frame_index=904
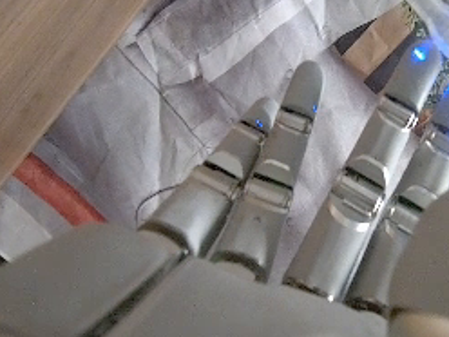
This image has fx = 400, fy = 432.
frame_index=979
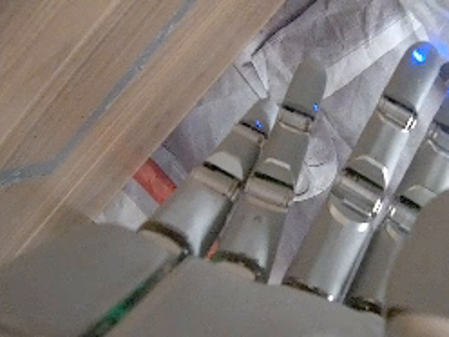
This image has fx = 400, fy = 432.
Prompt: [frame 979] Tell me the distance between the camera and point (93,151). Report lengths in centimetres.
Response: 47.5 cm.

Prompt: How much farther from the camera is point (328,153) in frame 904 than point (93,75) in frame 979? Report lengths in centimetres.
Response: 26.8 cm.

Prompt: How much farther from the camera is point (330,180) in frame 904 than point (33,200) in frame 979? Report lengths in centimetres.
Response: 16.2 cm.

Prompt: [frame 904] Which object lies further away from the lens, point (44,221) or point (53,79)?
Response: Point (44,221).

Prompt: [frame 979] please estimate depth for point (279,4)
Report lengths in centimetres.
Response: 58.0 cm.

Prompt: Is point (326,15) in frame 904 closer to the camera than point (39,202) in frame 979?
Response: No.

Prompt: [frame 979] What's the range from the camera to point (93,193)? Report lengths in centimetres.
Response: 58.8 cm.

